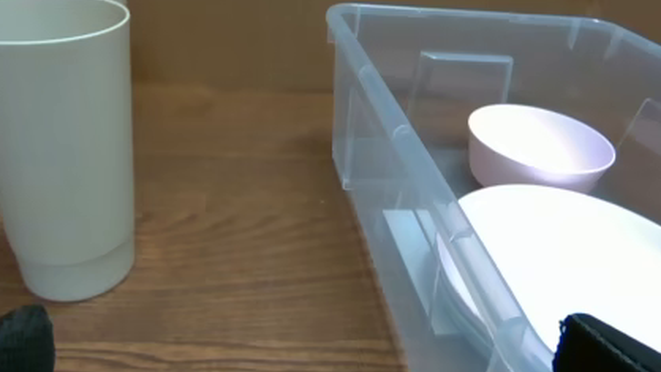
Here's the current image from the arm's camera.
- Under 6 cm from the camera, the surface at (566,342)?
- No
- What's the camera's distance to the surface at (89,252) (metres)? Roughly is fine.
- ~0.29 m
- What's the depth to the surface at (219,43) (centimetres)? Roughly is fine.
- ~57 cm
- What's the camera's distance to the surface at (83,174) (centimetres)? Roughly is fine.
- ~26 cm
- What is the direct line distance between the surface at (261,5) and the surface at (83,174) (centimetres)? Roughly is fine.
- ~35 cm
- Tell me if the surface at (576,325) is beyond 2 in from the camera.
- Yes
